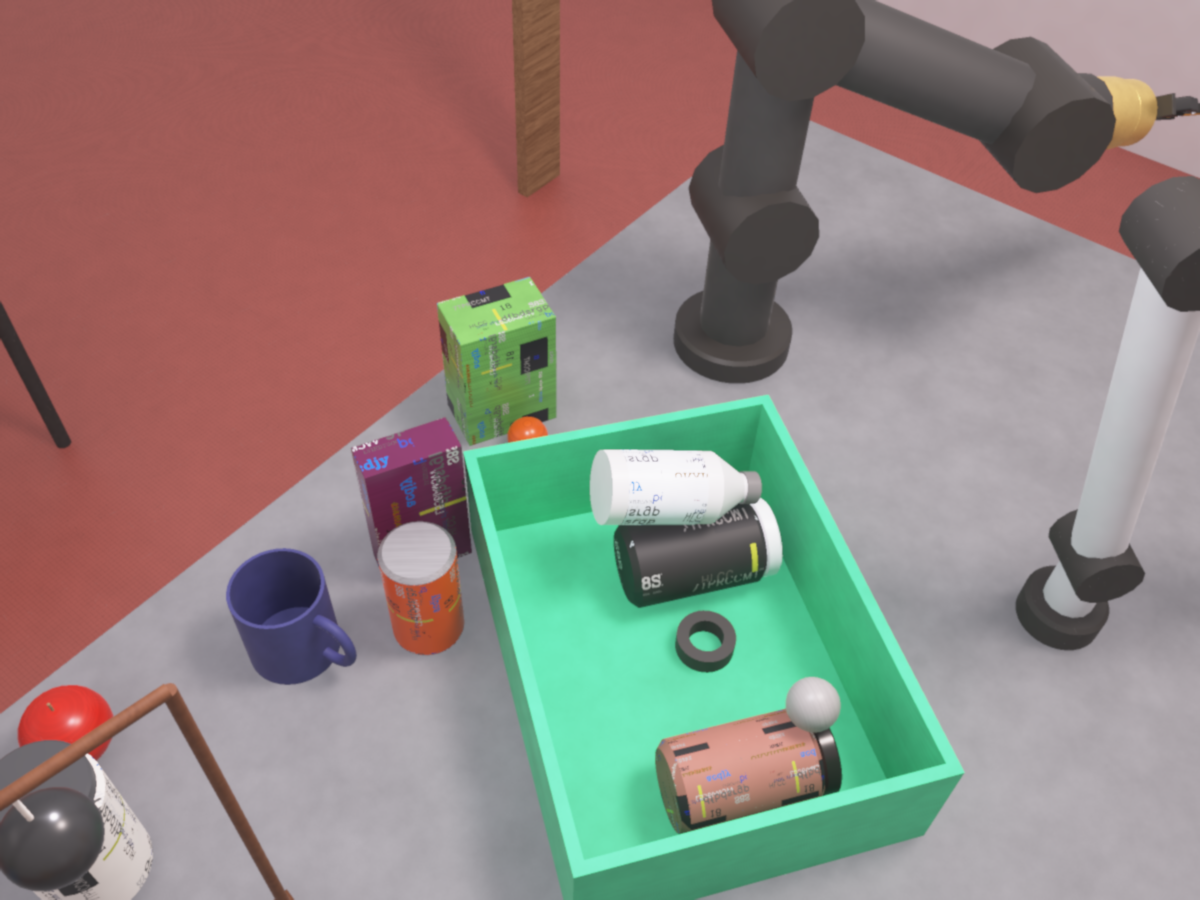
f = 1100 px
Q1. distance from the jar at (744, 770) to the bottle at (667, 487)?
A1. 9.5 inches

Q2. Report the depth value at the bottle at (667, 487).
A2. 37.3 inches

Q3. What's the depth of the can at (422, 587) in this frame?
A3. 36.0 inches

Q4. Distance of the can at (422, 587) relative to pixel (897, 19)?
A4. 25.5 inches

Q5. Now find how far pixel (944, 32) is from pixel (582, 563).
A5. 23.4 inches

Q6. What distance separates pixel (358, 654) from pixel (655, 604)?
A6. 10.8 inches

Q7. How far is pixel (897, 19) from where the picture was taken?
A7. 38.4 inches

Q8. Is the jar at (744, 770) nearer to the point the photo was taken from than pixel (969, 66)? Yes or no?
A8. yes

